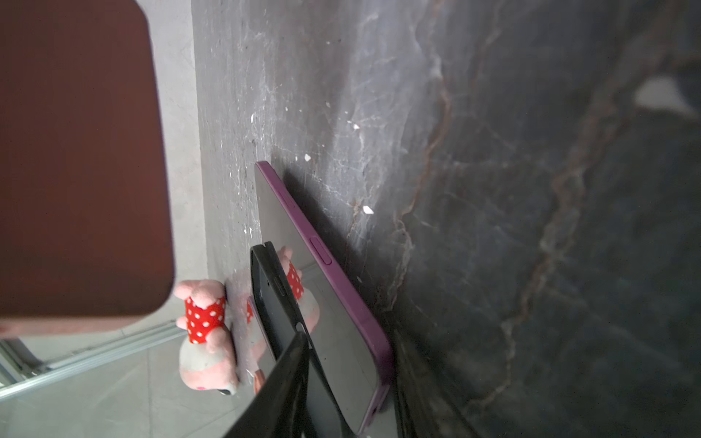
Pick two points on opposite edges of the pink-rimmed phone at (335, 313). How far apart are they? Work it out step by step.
Actual size ≈ 14.3 cm
Opposite edges: (267, 162), (378, 407)
Size in pixels = √((378 − 267)² + (407 − 162)²) = 269 px
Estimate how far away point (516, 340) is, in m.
0.064
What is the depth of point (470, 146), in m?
0.067
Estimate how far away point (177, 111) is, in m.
0.493
